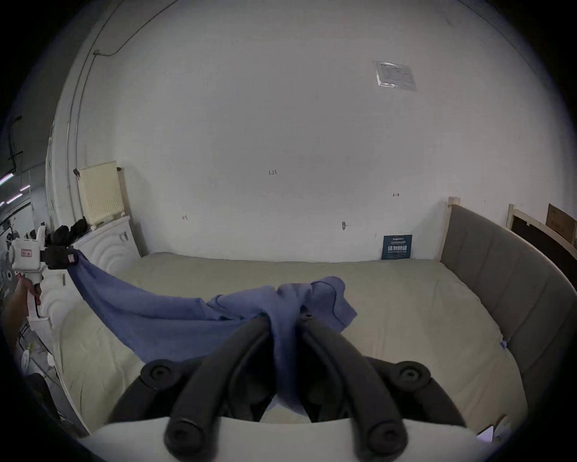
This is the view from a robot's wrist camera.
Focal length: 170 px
### Camera-to-point at (234, 212) range? In centimeters, please. Digits only.
90.1

### Which is nearer in depth, the point at (408, 310) or the point at (378, 349)?
point at (378, 349)

### Which sits in front relative to the camera, the point at (144, 251) or the point at (188, 119)?
point at (188, 119)

